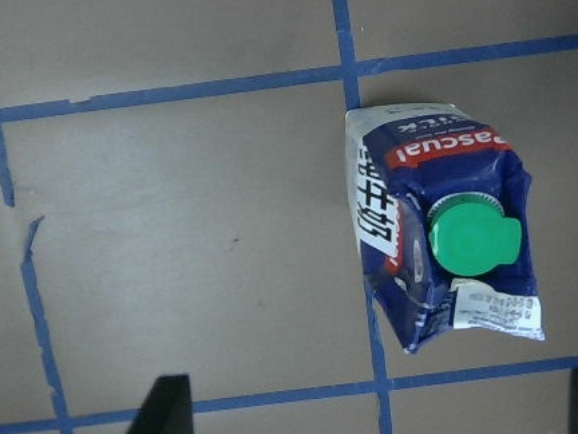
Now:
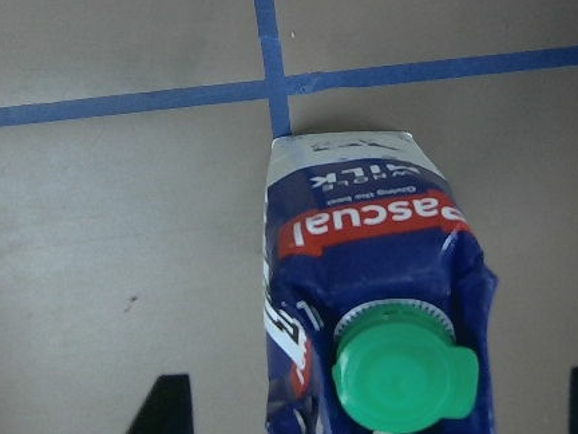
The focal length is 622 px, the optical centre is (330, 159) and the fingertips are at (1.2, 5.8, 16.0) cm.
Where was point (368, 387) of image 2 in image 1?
[452, 245]
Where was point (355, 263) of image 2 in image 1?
[439, 171]
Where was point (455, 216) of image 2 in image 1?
[502, 141]
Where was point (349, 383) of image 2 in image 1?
[440, 242]
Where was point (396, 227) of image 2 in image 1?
[465, 149]
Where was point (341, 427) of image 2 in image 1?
[435, 273]
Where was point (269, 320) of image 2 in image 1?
[364, 232]
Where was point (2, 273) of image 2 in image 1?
[134, 222]
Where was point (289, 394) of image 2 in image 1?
[384, 276]
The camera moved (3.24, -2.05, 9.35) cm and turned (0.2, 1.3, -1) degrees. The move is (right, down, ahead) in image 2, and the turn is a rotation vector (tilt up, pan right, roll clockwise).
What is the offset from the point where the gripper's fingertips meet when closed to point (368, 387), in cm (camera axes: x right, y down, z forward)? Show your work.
Same point in image 1: (452, 245)
Lens distortion: small
With the camera's turn undone = (452, 245) rotated by (-0.2, -1.3, 1) degrees = (436, 249)
Parallax in y = 249 - 387 = -138 px
Pixels from centre = 249 - 159 = 90 px
Depth = (focal length * move down - pixels from centre * move ahead) / parallax = (622 * (-2.05) - 90 * 9.35) / (-138) = (-1275.1 - 841.5) / (-138) = -2116.6 / (-138) = 15.3 cm
Right of the camera = (x - centre x) * depth / focal length = (368 - 330) * 15.3 / 622 = 0.9 cm
Down from the camera = (y - centre y) * depth / focal length = (387 - 159) * 15.3 / 622 = 5.6 cm
Offset = (right, down, depth) - fingertips = (0.9, 5.6, 15.3) - (1.2, 5.8, 16.0) = (-0.3, -0.2, -0.7) cm
Would the fingertips close on that exact spot? yes
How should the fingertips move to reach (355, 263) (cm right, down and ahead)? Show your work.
Same point in image 1: (439, 171)
Lens distortion: small
With the camera's turn undone = (439, 171) rotated by (-0.2, -1.3, 1) degrees = (424, 175)
Parallax in y = 175 - 263 = -88 px
Pixels from centre = 175 - 159 = 16 px
Depth = (focal length * move down - pixels from centre * move ahead) / parallax = (622 * (-2.05) - 16 * 9.35) / (-88) = (-1275.1 - 149.6) / (-88) = -1424.7 / (-88) = 16.2 cm
Right of the camera = (x - centre x) * depth / focal length = (355 - 330) * 16.2 / 622 = 0.7 cm
Down from the camera = (y - centre y) * depth / focal length = (263 - 159) * 16.2 / 622 = 2.7 cm
Offset = (right, down, depth) - fingertips = (0.7, 2.7, 16.2) - (1.2, 5.8, 16.0) = (-0.5, -3.1, 0.2) cm
Would the fingertips close on that exact spot? no
